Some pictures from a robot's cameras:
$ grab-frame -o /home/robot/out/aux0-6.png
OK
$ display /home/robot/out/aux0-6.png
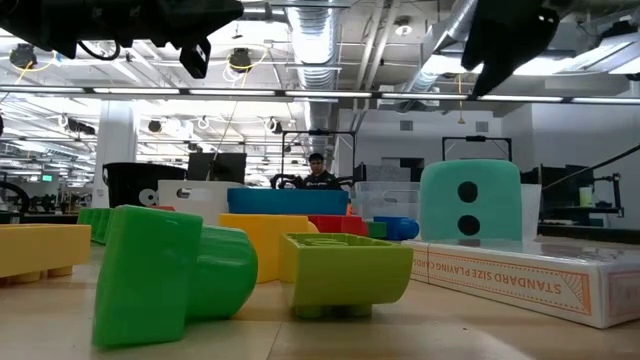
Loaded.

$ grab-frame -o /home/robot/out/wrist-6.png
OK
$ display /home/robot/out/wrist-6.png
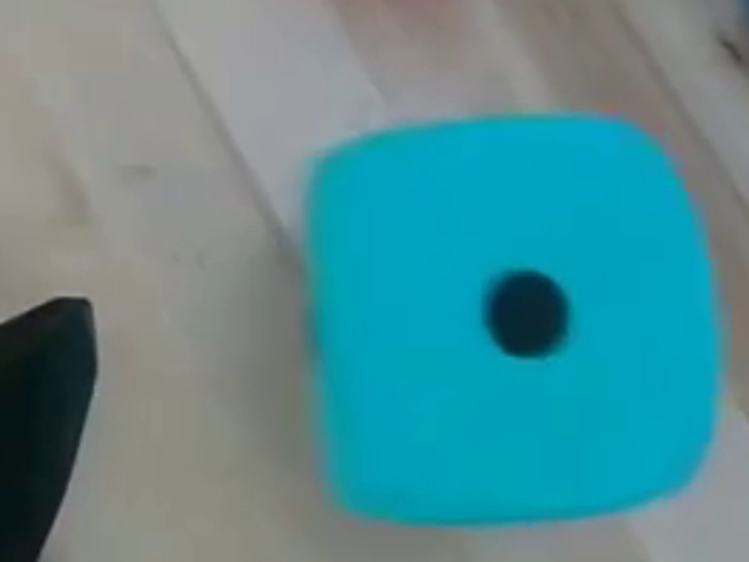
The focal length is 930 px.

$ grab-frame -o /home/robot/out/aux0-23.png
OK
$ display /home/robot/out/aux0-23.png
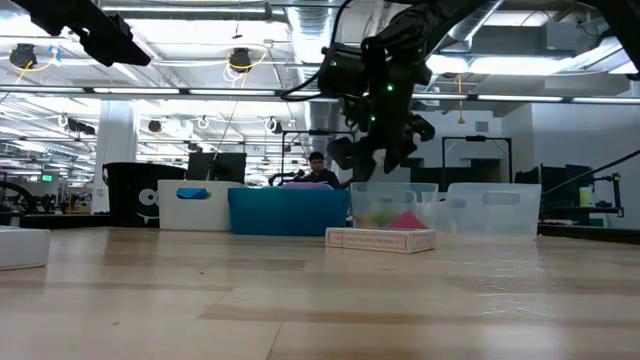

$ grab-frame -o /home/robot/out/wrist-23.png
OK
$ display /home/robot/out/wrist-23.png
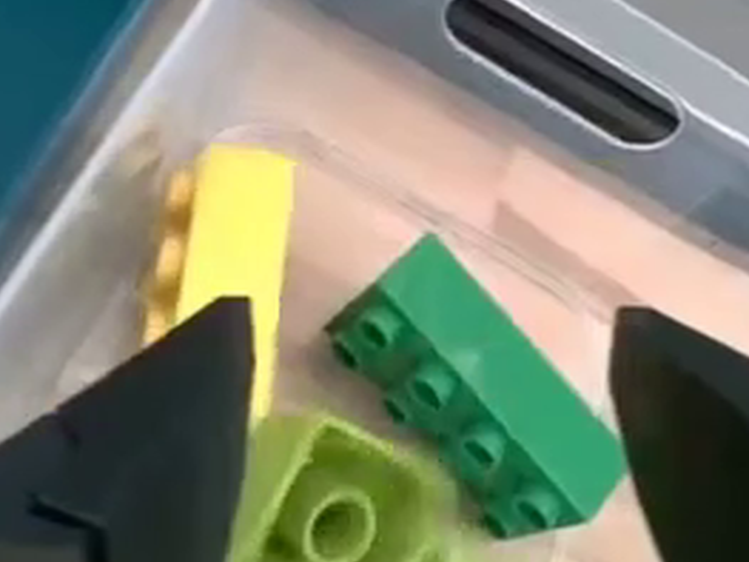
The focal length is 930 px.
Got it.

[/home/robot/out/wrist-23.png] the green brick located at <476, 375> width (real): 3.1 centimeters
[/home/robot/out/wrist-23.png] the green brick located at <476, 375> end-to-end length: 6.4 centimeters
